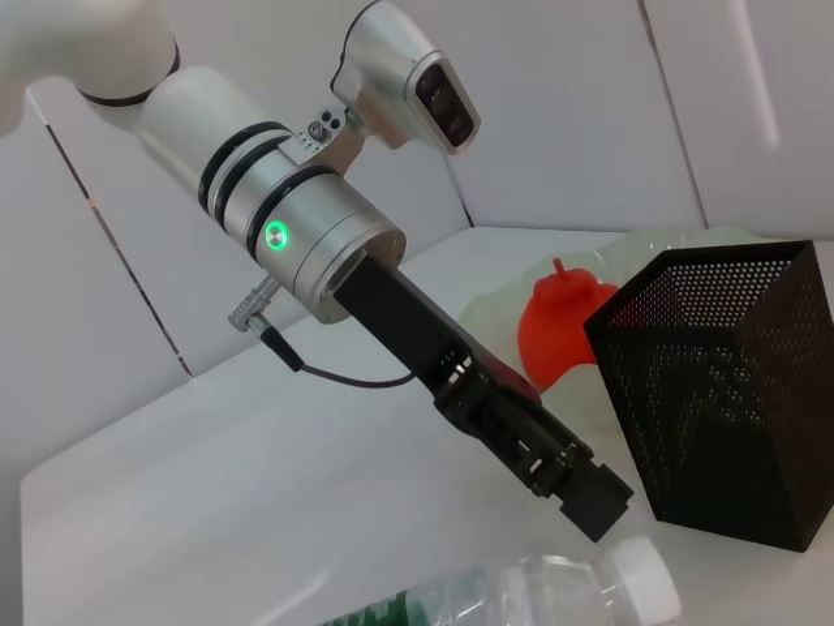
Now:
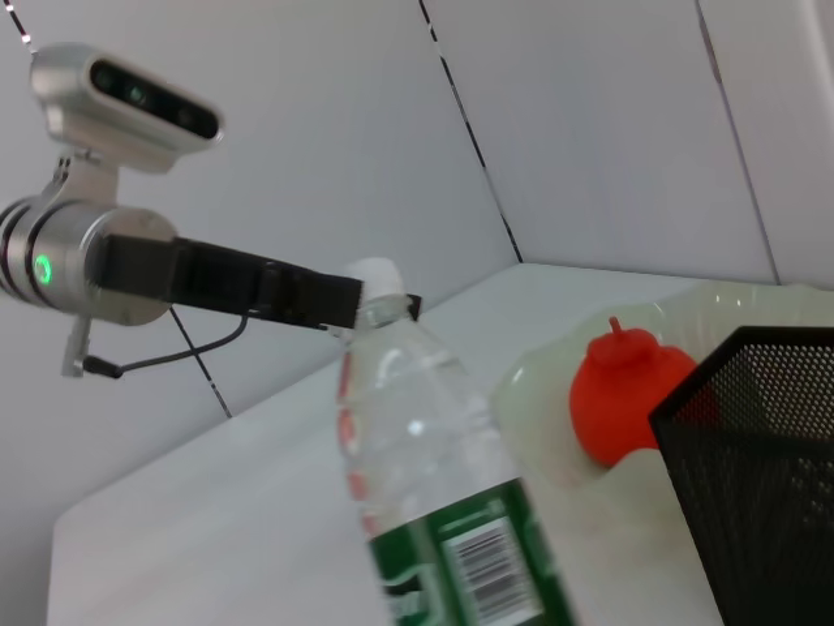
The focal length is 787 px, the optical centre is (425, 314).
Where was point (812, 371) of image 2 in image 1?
[725, 285]
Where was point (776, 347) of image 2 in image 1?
[695, 267]
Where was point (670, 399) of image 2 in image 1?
[604, 310]
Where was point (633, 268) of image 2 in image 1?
[576, 225]
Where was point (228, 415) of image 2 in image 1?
[190, 375]
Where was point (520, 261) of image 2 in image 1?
[472, 225]
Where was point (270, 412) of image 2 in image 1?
[232, 371]
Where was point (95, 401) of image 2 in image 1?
[58, 362]
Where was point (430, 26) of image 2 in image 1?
out of view
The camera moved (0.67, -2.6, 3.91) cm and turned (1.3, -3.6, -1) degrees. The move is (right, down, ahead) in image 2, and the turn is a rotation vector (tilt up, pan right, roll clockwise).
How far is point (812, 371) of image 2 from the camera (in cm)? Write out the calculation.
In image 1: (725, 285)
Lens distortion: small
With the camera's turn undone = (725, 285) rotated by (-1.3, 3.6, 1) degrees = (783, 308)
Shift in y = 308 - 371 = -63 px
Pixels from centre = 308 - 314 = -6 px
Depth = (focal length * move down - pixels from centre * move ahead) / shift = (787 * (-2.6) - (-6) * 3.91) / (-63) = (-2046.2 - (-23.46)) / (-63) = -2022.74 / (-63) = 32.1 cm
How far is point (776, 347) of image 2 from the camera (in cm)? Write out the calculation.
In image 1: (695, 267)
Lens distortion: small
With the camera's turn undone = (695, 267) rotated by (-1.3, 3.6, 1) degrees = (752, 289)
Shift in y = 289 - 347 = -58 px
Pixels from centre = 289 - 314 = -25 px
Depth = (focal length * move down - pixels from centre * move ahead) / shift = (787 * (-2.6) - (-25) * 3.91) / (-58) = (-2046.2 - (-97.75)) / (-58) = -1948.45 / (-58) = 33.6 cm
